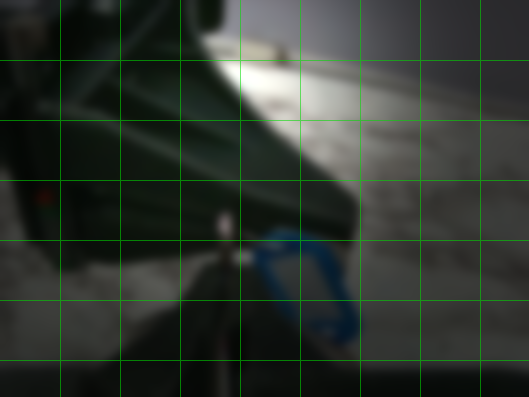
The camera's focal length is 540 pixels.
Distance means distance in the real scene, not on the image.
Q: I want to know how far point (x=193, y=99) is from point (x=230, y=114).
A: Straight line: 1.3 cm.
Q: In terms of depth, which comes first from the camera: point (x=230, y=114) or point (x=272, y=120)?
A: Point (x=230, y=114) is nearer the lens.
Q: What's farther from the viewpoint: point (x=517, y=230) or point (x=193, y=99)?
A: Point (x=517, y=230) sits farther back.
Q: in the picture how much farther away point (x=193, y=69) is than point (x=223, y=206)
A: Approximately 3.7 cm.
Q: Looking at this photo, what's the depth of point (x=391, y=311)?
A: Approximately 37.7 cm.
